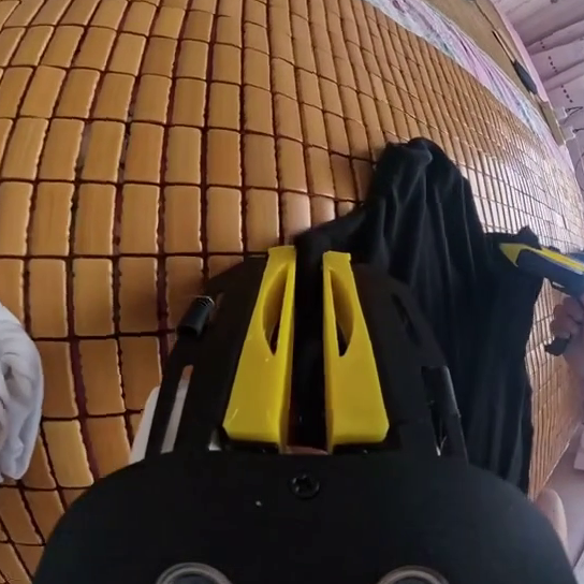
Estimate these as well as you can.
<question>Estimate depth: pixel <556, 203>.</question>
<answer>about 0.749 m</answer>
<question>Which one is closer up, pixel <565, 178> or pixel <143, 469>?</question>
<answer>pixel <143, 469></answer>
<question>Estimate the camera's range to pixel <366, 446>.</question>
<answer>about 0.065 m</answer>
<question>I'd like the distance from the camera to pixel <538, 195>.</question>
<answer>about 0.626 m</answer>
<question>Estimate the distance from the camera to pixel <466, 8>.</question>
<answer>about 0.659 m</answer>
<question>From this vantage point, how far off is pixel <453, 62>?</question>
<answer>about 0.458 m</answer>
